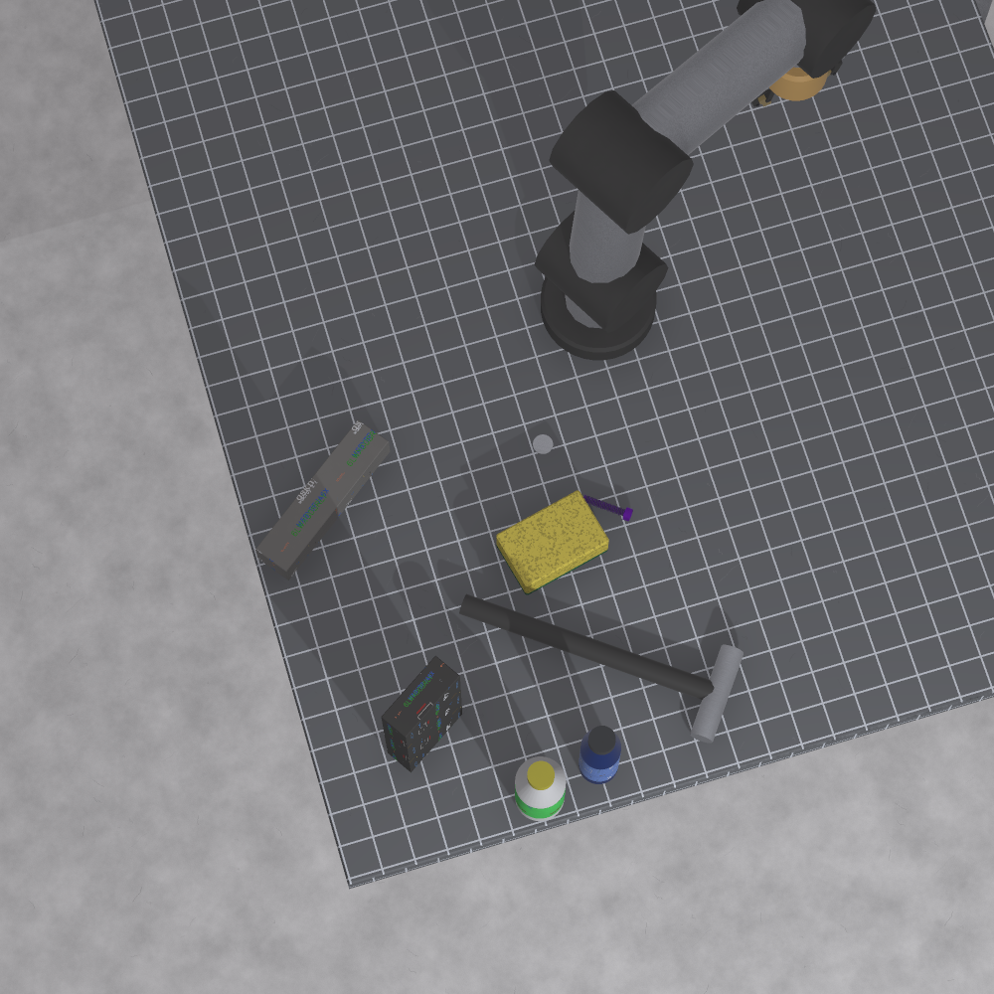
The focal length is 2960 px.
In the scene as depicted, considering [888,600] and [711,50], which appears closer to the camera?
[711,50]

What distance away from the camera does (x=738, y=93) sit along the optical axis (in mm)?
3169

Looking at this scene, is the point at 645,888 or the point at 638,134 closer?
the point at 638,134

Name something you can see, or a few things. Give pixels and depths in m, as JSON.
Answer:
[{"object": "bolt", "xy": [610, 507], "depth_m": 3.427}, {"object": "hammer", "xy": [623, 660], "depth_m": 3.358}]

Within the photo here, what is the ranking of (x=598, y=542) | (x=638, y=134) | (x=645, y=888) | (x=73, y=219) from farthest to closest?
(x=73, y=219) → (x=645, y=888) → (x=598, y=542) → (x=638, y=134)

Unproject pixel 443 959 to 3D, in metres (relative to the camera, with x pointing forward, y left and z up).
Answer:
(4.047, 0.073, -0.632)

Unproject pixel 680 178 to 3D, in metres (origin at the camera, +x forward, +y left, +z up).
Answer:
(3.136, -0.194, 0.337)

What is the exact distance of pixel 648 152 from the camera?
3085 mm

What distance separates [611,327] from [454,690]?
1.538 ft

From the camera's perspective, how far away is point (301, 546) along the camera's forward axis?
3384mm

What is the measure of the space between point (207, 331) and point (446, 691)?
0.59 m

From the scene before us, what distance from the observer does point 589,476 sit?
344.9 cm

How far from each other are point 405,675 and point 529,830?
0.747 feet

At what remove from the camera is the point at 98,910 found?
4.07 meters

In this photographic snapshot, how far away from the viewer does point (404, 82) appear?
3.60 meters

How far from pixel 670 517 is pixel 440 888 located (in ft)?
2.85

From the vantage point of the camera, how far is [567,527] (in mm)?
3389

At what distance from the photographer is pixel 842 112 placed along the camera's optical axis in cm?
358.5
